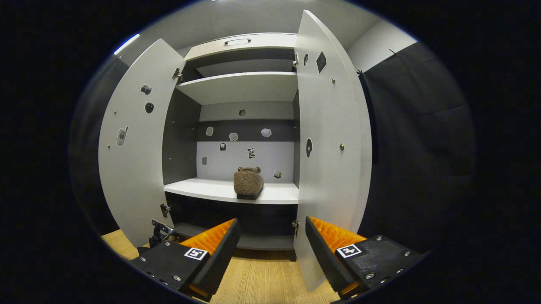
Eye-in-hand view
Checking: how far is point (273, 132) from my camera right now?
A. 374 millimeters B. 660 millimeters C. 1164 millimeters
B
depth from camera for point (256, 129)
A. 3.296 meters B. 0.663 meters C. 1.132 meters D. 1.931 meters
B
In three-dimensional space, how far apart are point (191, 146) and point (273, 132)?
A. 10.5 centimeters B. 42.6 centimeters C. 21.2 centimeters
B
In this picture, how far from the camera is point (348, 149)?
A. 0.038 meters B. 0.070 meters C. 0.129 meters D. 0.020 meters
C
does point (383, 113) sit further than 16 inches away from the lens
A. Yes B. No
A
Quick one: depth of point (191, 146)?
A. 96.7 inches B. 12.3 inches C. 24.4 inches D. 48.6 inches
C
